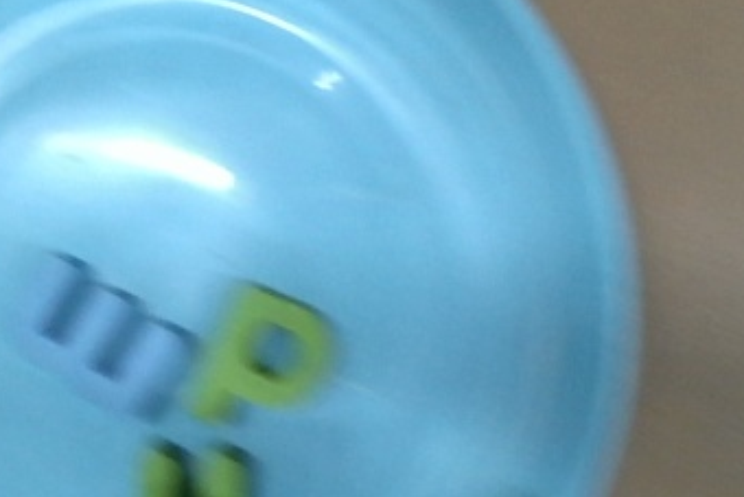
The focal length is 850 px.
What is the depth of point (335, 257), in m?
0.186
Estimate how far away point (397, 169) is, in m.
0.182
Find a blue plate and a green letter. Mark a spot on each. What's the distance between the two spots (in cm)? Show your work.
Blue plate: at (138, 185), depth ≈ 18.8 cm
Green letter: at (237, 373), depth ≈ 18.6 cm
Gap in the image plane ≈ 4.7 cm
Depth gap = 18.8 - 18.6 = 0.2 cm
Total distance = √(gap in the image plane² + depth gap²) = √(4.7² + 0.2²) = 4.7 cm
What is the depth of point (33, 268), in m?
0.190
